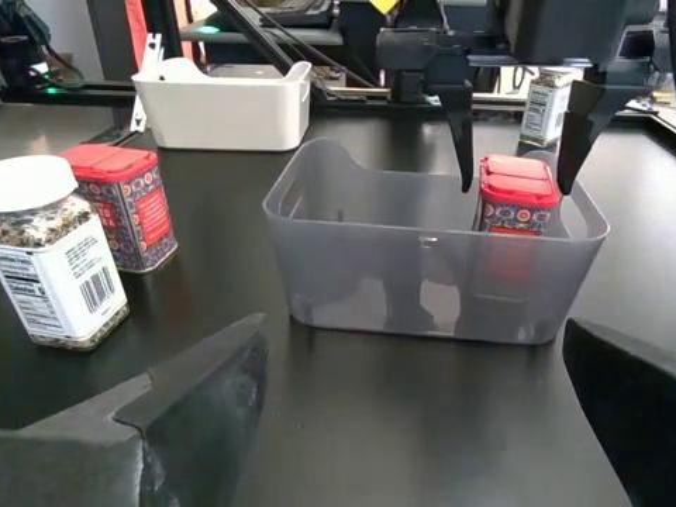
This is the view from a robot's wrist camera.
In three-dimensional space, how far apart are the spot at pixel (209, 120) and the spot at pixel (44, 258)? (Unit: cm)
36.4cm
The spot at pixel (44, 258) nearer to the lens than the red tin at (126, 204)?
yep
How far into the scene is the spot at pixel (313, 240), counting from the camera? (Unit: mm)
269mm
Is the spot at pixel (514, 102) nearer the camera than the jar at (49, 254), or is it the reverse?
the jar at (49, 254)
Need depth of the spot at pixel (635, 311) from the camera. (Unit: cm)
31.5cm
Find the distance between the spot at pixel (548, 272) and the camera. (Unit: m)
0.254m
